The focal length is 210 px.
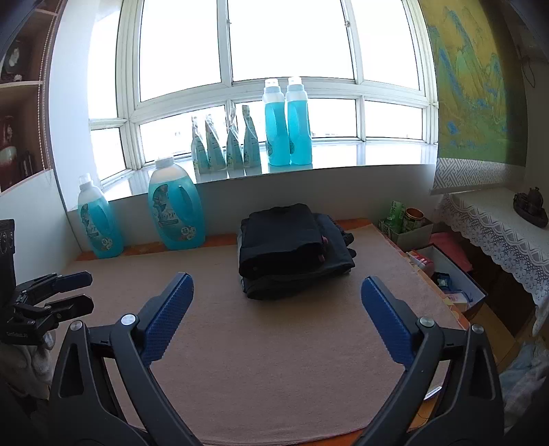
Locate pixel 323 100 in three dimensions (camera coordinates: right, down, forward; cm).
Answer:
(32.6, -80.2, 126.3)

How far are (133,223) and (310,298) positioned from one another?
2.064ft

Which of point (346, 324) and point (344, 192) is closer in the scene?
point (346, 324)

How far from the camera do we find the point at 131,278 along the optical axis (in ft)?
1.554

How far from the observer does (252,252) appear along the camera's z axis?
39.2cm

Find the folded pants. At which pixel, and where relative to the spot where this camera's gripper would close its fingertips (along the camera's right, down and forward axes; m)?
[295,247], offset (0.035, 0.019, 0.250)

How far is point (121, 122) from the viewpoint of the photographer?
103.7 cm

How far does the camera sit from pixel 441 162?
617mm

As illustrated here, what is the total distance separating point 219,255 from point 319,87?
1226mm

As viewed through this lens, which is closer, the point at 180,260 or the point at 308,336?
the point at 308,336

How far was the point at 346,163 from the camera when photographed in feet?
2.222

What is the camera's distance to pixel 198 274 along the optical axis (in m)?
0.492

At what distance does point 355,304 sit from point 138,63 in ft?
5.779

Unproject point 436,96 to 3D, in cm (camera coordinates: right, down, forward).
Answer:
(134.3, -100.9, 115.3)

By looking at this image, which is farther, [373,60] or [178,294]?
[373,60]

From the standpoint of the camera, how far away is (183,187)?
55.0 centimetres

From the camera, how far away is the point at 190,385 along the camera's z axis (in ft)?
0.748

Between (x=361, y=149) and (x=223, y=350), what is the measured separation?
105.5 cm

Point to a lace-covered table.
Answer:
(498,226)
